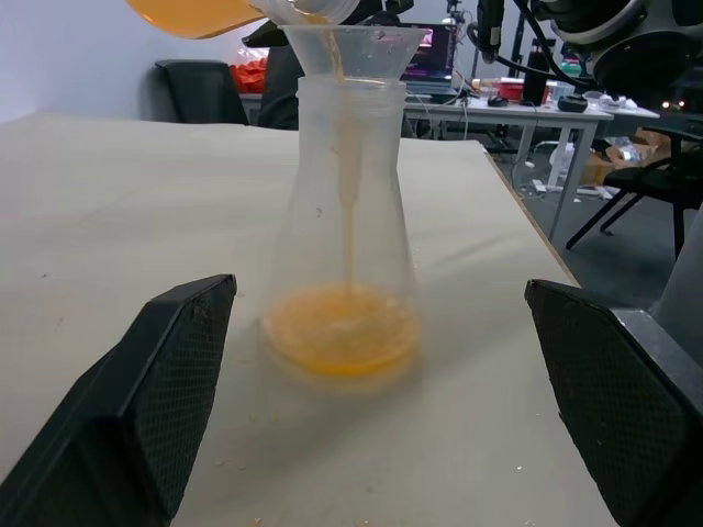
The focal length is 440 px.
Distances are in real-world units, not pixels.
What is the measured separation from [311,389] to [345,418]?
0.076 ft

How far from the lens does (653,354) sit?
0.06 meters

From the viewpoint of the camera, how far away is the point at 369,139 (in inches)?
6.60

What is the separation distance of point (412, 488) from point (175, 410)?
125 millimetres

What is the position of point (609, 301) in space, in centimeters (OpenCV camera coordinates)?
(4.7, 0.6, 7.7)

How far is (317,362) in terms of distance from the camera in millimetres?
209

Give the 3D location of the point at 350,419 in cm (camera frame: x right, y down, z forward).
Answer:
(0.1, 6.8, 19.1)

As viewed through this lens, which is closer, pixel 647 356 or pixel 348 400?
pixel 647 356

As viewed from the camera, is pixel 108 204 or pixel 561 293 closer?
pixel 561 293

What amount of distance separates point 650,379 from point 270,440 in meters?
0.15

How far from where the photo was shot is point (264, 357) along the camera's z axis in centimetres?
22.1

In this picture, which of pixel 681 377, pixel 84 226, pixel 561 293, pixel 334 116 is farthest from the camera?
pixel 84 226

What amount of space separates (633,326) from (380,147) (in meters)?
0.12

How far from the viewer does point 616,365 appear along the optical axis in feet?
0.23

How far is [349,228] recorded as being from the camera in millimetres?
186

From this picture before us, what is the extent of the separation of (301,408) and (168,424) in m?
0.14

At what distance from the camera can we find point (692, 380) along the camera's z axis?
0.06 m

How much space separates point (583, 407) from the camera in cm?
7.8

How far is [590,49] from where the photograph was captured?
12.02 inches

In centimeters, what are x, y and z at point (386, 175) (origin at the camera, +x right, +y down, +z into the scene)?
(1.6, -3.8, 18.0)

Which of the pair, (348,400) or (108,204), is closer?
(348,400)

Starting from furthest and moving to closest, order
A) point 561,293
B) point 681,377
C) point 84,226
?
point 84,226 → point 561,293 → point 681,377

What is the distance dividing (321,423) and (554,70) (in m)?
0.31
